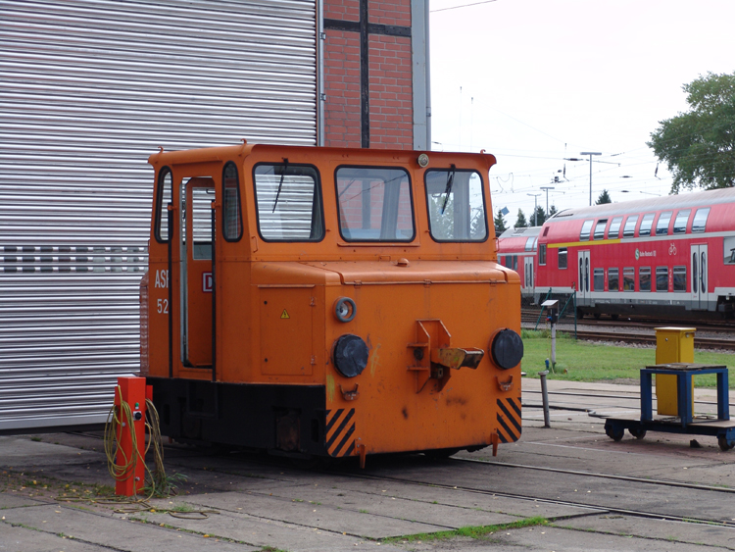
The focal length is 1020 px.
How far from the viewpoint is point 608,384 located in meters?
17.4

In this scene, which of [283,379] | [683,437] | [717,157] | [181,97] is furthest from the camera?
[717,157]

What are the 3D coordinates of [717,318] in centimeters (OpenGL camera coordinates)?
(1092, -131, -3184)

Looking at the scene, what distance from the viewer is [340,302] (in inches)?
330

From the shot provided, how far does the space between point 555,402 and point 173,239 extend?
726 cm

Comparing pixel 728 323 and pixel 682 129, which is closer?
pixel 728 323

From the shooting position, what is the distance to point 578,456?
9.91m

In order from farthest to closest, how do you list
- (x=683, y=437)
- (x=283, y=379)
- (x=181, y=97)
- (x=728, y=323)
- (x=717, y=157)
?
(x=717, y=157) → (x=728, y=323) → (x=181, y=97) → (x=683, y=437) → (x=283, y=379)

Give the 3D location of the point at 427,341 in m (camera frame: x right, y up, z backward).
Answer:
(0.52, -0.56, -8.75)

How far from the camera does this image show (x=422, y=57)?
47.1ft

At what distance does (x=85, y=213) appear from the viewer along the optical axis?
12664 millimetres

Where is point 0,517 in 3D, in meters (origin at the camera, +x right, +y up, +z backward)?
(-2.49, -1.64, -6.93)

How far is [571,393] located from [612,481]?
7695 mm

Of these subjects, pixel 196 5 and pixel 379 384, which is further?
pixel 196 5

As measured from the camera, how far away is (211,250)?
31.8ft

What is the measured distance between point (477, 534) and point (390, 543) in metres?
0.61

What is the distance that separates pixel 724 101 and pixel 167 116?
239 ft

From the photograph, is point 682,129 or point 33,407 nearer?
point 33,407

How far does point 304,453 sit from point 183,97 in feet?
20.8

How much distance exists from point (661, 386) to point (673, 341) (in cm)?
54

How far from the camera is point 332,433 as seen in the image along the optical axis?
8406mm

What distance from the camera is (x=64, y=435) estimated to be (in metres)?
12.0

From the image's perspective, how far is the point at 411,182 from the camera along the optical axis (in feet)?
31.1
